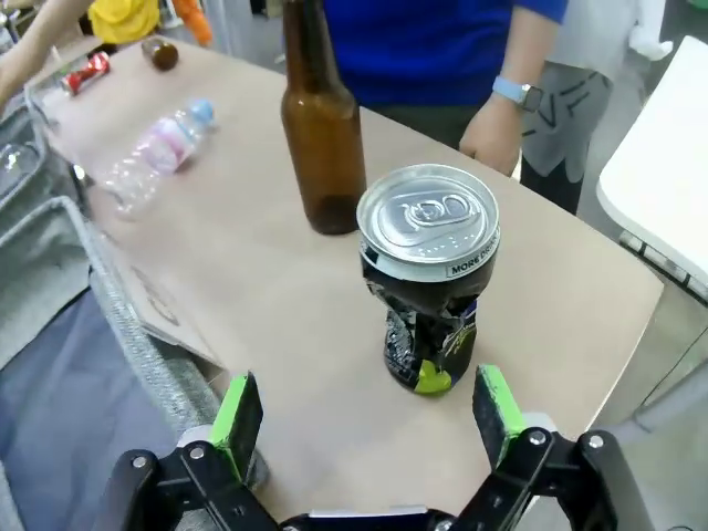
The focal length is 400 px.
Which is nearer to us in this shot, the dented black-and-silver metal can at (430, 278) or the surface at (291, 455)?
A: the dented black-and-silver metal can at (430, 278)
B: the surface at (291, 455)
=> A
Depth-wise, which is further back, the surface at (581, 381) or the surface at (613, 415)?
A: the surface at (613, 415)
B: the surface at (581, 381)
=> A
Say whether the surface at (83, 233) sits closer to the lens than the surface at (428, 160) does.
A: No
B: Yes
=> B
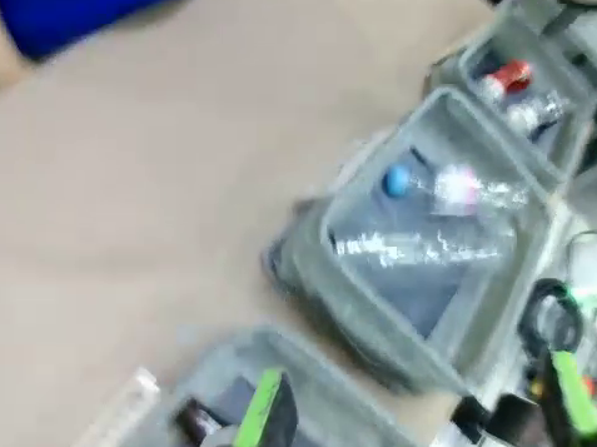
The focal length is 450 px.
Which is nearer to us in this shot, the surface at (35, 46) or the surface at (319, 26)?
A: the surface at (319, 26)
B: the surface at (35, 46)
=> B
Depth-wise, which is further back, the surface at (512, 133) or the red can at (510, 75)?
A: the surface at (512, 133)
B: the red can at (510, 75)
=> B
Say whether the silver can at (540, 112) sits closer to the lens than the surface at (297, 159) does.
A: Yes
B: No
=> B
